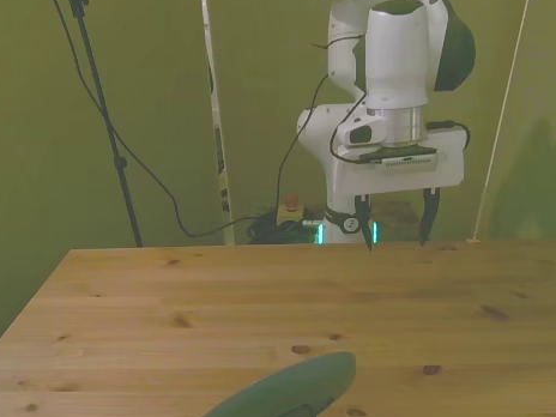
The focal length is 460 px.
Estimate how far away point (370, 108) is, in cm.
65.2
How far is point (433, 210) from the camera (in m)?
0.728
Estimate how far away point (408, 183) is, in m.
0.701
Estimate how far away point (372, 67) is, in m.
0.622
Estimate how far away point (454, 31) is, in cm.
66.5
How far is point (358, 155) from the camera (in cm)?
67.3
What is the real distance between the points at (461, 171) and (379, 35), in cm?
23.1
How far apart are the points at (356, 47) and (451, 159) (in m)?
0.216
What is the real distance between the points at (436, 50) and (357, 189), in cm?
22.4
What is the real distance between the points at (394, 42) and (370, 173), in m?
0.177
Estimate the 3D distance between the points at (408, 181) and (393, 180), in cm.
2.2
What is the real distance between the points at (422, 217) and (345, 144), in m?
0.181
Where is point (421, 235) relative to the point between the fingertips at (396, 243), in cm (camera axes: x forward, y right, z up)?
-0.8, 3.9, 1.3
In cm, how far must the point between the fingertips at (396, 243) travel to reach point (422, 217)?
6.0
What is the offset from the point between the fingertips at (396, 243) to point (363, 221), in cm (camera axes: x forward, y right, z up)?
-2.9, -5.9, 3.4
